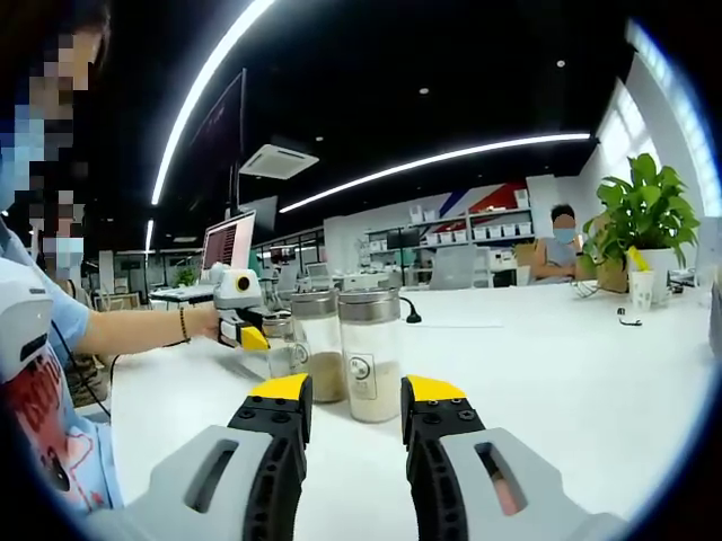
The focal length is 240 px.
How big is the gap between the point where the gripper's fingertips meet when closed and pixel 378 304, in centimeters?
6.4

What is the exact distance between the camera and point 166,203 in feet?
11.499

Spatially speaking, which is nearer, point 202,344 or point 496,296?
point 202,344

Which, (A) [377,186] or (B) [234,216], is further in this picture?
(A) [377,186]

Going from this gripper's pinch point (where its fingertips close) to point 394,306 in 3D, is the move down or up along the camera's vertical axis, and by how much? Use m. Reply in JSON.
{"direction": "up", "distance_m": 0.025}

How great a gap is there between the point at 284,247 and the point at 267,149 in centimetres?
278.6

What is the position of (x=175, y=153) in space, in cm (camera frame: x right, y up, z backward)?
(-260.6, 164.2, -231.1)

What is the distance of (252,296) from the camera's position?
367mm

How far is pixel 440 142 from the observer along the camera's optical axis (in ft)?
10.592

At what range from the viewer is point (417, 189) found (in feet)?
17.058

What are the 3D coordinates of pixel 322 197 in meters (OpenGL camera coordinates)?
(-0.830, 1.599, -5.092)

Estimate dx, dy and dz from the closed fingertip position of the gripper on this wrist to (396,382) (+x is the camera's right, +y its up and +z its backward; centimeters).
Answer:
(2.2, -4.5, -6.5)

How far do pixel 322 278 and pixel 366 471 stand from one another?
4096mm

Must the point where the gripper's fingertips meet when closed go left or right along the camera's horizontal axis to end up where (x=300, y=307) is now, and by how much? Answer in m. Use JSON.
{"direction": "left", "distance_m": 0.069}

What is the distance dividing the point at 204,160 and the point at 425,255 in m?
5.236

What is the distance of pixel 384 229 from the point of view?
5432 mm

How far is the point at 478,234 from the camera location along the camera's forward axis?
462.4cm

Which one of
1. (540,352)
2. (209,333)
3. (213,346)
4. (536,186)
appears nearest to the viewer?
(540,352)

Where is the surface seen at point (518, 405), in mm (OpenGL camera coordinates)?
(150, -128, -160)

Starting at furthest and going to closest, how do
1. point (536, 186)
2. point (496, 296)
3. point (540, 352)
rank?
point (536, 186) > point (496, 296) > point (540, 352)

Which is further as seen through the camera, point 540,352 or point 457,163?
point 457,163

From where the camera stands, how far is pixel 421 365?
303 millimetres

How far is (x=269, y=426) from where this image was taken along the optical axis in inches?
2.45

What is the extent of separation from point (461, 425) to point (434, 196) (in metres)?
5.837

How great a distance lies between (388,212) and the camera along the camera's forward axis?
5.457 m

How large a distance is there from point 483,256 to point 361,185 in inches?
132.10

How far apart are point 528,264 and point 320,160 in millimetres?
3357
